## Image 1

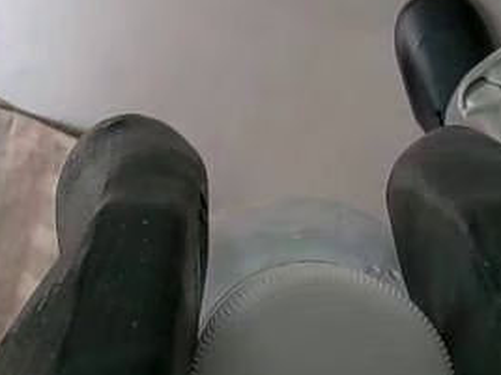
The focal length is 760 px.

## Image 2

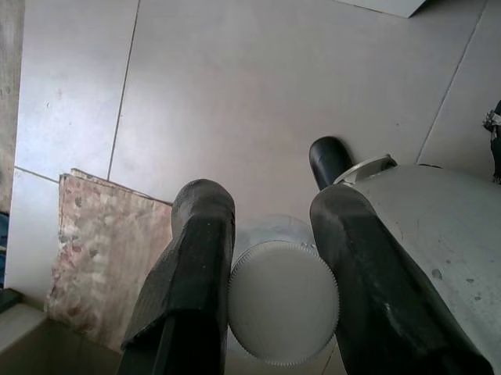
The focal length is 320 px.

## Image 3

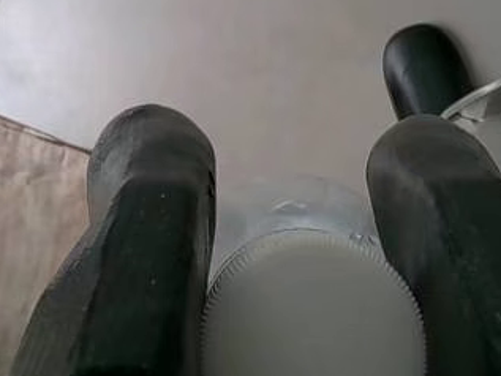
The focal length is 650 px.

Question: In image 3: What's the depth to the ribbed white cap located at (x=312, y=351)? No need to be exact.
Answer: approximately 0.07 metres

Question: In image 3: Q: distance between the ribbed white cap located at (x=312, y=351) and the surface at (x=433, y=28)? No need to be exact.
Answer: approximately 0.56 metres

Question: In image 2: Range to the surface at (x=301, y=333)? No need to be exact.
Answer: approximately 0.07 metres

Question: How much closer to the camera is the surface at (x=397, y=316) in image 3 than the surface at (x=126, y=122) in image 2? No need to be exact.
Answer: 0.60 metres

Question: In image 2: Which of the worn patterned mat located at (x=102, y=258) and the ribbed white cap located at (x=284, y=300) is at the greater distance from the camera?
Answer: the worn patterned mat

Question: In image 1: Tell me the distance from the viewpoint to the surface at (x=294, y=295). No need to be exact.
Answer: approximately 0.08 metres

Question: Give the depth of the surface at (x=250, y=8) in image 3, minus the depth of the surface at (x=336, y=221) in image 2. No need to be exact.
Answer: 0.53 metres

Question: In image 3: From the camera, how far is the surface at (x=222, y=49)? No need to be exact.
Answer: approximately 0.63 metres

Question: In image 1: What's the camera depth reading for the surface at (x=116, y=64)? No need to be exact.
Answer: approximately 0.66 metres

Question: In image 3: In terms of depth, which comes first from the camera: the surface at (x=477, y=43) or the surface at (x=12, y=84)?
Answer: the surface at (x=477, y=43)

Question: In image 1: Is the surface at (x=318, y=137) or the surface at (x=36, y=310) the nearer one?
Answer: the surface at (x=36, y=310)

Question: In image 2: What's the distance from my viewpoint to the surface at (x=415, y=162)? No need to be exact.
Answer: approximately 0.59 metres

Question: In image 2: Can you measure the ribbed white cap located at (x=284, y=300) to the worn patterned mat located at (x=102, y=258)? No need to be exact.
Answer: approximately 0.80 metres

